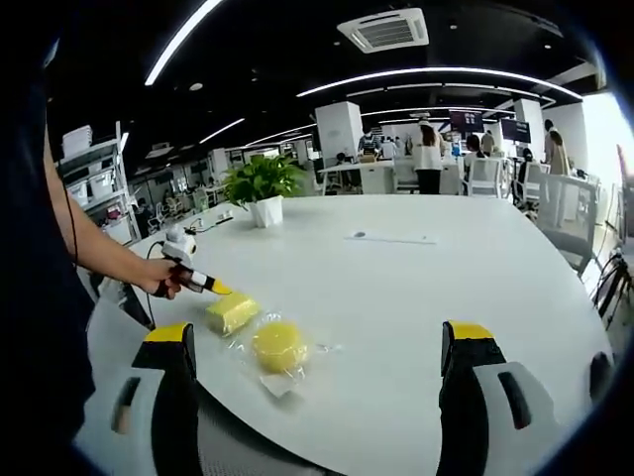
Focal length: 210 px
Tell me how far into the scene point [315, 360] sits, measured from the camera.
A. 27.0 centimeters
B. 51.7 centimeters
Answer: A.
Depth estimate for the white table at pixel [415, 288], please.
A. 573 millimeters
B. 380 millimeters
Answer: B.
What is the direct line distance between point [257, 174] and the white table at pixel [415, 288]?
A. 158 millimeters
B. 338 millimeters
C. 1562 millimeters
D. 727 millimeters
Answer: D.
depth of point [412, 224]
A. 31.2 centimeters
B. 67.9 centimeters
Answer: B.
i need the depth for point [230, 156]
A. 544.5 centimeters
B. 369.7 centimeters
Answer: A.
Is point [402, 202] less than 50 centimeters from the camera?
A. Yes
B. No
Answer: B.
